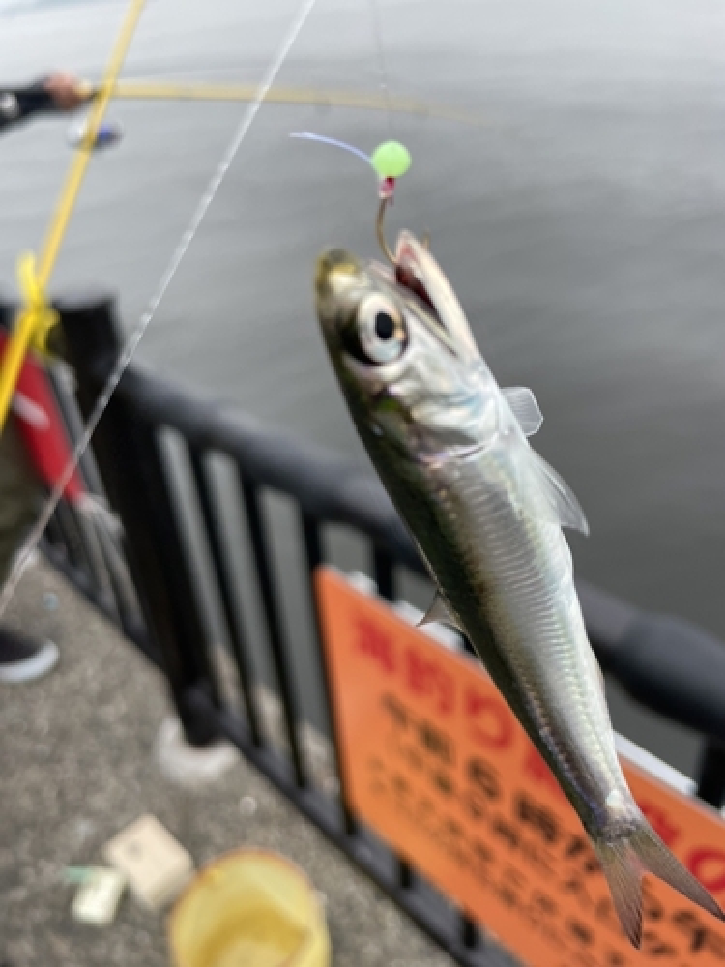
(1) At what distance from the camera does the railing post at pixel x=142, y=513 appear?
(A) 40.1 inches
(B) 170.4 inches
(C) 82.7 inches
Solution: (C)
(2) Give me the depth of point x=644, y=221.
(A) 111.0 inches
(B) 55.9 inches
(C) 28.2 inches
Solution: (C)
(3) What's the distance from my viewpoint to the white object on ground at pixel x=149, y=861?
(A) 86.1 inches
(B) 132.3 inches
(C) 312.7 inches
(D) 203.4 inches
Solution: (A)
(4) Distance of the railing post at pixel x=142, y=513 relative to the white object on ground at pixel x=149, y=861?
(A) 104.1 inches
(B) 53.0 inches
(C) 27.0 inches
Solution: (C)
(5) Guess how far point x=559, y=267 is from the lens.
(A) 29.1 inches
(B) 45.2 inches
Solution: (A)
